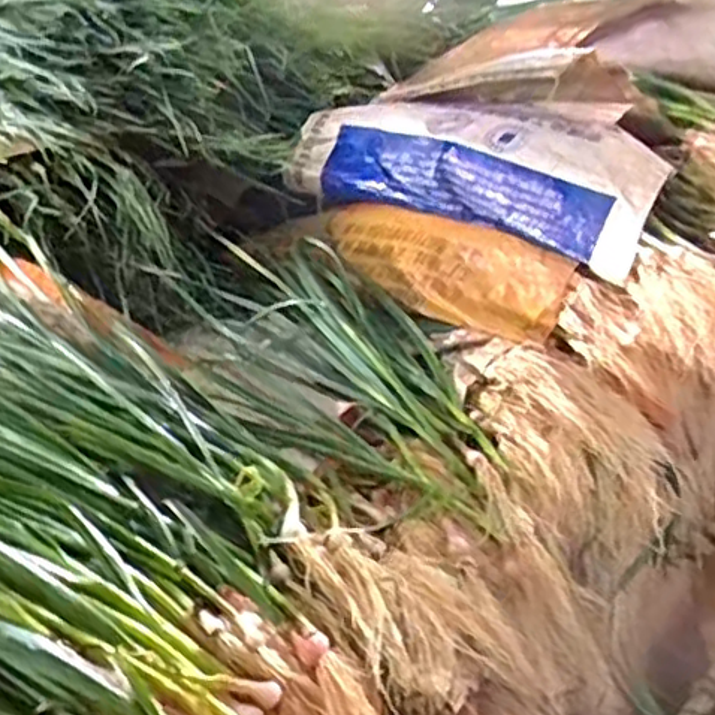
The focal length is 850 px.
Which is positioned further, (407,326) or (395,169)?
(395,169)

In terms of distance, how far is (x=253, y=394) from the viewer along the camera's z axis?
872 millimetres

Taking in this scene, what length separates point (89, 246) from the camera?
1049mm

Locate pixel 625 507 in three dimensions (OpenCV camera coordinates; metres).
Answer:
(0.263, 0.147, 0.819)

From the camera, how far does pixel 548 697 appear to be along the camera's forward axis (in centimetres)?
69.7

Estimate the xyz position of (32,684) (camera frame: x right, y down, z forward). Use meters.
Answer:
(-0.172, 0.173, 0.448)

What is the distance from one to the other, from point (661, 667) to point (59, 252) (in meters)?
0.88

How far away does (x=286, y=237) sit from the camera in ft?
4.02

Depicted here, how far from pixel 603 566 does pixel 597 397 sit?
196mm

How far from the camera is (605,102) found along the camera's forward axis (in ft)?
3.63

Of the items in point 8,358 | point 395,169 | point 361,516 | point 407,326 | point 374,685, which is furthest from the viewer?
point 395,169

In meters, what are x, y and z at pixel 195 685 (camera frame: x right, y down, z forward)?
(-0.095, 0.192, 0.493)

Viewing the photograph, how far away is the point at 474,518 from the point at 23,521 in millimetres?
373

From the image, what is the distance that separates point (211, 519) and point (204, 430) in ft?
0.41

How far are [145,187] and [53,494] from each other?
0.63 metres

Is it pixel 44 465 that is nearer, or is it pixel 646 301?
pixel 44 465

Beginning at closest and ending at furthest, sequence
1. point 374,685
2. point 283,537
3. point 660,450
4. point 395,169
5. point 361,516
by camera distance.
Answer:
point 374,685 < point 283,537 < point 361,516 < point 660,450 < point 395,169

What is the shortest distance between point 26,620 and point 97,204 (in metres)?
0.69

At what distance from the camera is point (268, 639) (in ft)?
1.77

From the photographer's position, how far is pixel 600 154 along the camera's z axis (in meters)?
1.04

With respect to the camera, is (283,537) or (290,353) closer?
(283,537)

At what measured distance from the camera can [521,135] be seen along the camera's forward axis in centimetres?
108.6

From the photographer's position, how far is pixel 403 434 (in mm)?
832
